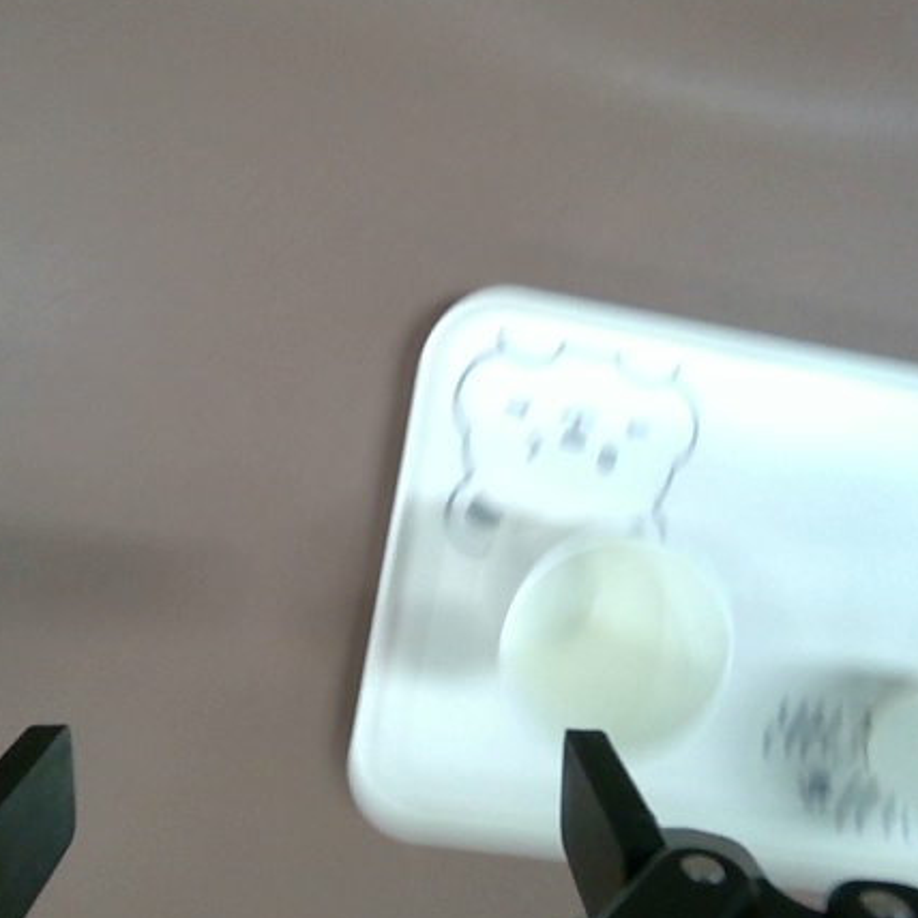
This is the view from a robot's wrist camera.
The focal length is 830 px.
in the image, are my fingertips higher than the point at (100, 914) Yes.
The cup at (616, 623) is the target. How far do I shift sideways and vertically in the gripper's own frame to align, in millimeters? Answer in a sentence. Go 112 mm to the right and 21 mm down.
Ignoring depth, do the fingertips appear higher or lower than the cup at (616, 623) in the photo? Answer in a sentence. The fingertips are lower in the photo.
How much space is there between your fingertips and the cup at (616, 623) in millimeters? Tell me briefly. About 210 mm.
